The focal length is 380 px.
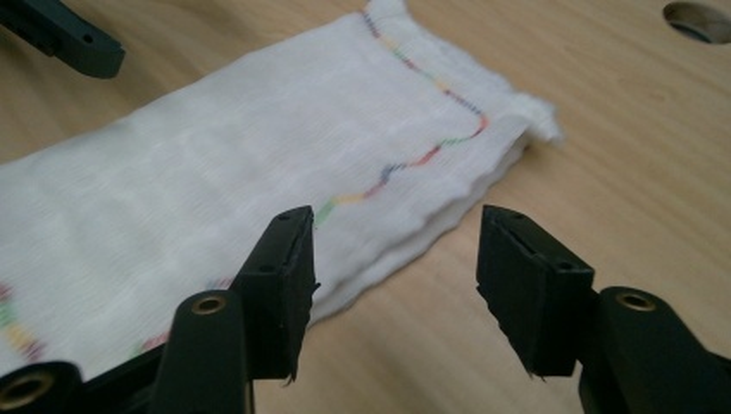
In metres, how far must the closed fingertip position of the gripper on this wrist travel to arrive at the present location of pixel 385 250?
0.050

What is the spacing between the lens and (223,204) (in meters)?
0.163

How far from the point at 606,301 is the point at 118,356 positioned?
15.8 centimetres

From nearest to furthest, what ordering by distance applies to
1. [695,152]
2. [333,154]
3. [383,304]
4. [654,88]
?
[383,304] < [333,154] < [695,152] < [654,88]

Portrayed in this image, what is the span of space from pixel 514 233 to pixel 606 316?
0.024 m

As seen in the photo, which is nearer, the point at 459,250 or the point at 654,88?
the point at 459,250

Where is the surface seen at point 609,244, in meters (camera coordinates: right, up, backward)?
(0.113, -0.017, -0.172)

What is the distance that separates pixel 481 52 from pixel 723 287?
17.3cm

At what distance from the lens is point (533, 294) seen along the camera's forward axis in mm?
71

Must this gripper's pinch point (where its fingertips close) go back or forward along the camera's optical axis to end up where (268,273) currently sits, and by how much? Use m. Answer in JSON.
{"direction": "back", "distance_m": 0.045}

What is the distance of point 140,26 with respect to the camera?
0.236 meters

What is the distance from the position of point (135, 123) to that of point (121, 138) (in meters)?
0.010

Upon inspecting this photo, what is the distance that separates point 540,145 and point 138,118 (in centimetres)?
20.9

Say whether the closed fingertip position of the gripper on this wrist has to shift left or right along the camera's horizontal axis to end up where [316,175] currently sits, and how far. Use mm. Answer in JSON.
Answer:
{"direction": "left", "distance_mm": 31}

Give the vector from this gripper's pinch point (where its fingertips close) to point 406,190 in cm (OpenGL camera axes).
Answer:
(1.0, 1.4, -5.8)

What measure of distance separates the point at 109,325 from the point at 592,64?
0.963 ft

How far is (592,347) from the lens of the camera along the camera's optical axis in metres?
0.065

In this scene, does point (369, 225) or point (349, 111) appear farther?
point (349, 111)

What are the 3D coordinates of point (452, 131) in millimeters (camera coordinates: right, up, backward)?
(45, 38, -193)

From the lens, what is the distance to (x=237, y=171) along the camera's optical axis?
0.559 feet

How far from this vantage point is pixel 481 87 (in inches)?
8.29

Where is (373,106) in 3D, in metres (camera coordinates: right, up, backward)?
(0.004, 0.052, -0.195)

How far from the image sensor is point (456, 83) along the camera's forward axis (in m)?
0.212

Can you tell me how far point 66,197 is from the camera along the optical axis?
0.564 feet

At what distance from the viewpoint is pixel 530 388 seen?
0.459 ft

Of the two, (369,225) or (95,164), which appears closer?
(369,225)

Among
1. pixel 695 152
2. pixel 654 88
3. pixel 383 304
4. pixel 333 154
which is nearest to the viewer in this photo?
pixel 383 304
